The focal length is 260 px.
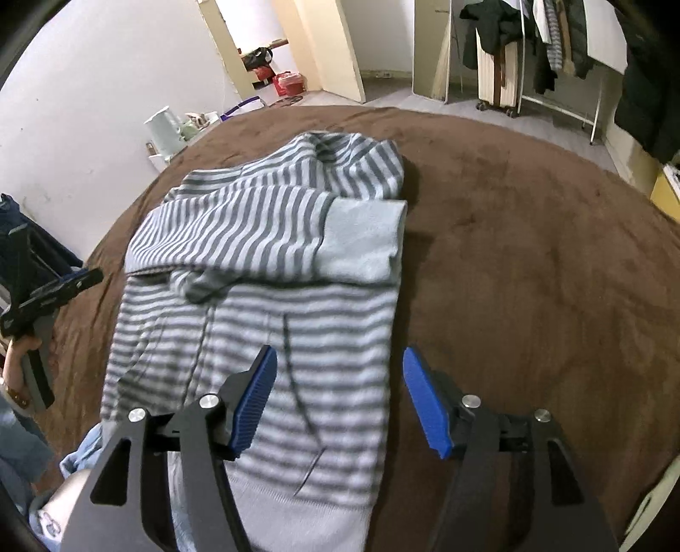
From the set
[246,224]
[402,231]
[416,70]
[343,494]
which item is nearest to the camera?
[343,494]

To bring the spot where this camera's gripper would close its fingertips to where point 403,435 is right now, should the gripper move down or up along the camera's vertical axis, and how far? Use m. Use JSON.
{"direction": "down", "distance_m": 0.086}

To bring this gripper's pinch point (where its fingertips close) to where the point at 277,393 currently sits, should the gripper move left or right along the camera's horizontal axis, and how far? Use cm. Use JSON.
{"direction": "left", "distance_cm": 5.7}

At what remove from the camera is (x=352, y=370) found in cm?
21.6

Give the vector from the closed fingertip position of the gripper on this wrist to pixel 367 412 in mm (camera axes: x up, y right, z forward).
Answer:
(-70, 22, 65)

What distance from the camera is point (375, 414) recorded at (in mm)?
191

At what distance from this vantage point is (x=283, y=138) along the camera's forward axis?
493 mm

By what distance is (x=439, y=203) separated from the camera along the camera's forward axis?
0.29 m

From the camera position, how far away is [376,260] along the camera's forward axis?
0.800 feet

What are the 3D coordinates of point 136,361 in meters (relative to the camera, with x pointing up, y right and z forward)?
(-0.109, -0.280, 0.269)

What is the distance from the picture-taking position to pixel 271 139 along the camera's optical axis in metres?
0.50

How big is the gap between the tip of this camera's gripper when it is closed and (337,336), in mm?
103

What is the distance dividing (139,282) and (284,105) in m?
2.37

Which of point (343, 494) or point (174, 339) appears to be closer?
point (343, 494)

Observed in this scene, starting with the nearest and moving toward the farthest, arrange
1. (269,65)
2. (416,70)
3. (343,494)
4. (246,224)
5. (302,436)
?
(343,494), (302,436), (246,224), (416,70), (269,65)

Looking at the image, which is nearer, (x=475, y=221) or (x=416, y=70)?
(x=475, y=221)

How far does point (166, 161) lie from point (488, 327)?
1.52 meters

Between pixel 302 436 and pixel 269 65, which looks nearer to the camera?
pixel 302 436

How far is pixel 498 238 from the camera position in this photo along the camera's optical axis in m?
0.26

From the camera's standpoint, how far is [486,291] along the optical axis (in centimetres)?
22.8

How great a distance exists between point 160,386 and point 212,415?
0.26m

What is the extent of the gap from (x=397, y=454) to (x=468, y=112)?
180.6cm

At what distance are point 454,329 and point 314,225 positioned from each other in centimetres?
17.6

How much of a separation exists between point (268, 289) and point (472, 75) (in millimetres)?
2040

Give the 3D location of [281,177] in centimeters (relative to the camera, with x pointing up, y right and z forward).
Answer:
(13.7, -7.6, 31.8)

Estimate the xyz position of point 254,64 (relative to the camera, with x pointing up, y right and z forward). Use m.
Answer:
(3.174, -1.234, 2.688)

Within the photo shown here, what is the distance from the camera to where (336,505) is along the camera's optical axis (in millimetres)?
157
